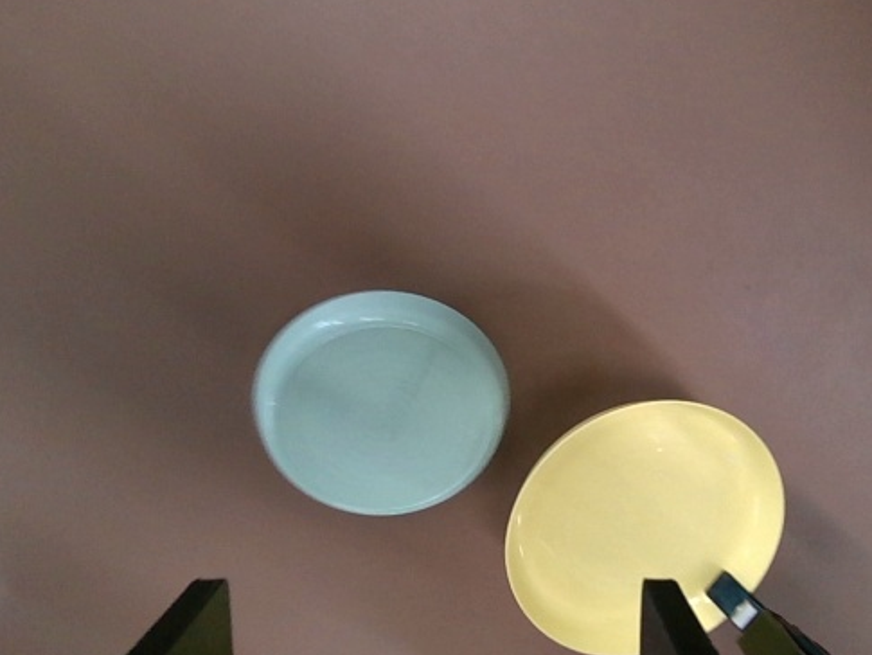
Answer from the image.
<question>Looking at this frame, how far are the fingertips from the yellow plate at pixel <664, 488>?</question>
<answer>Around 39.0 cm, I'd say.</answer>
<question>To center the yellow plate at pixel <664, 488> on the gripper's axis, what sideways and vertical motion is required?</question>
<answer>Go 14.7 cm to the right and 8.7 cm down.</answer>
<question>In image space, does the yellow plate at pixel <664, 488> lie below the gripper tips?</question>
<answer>No.</answer>
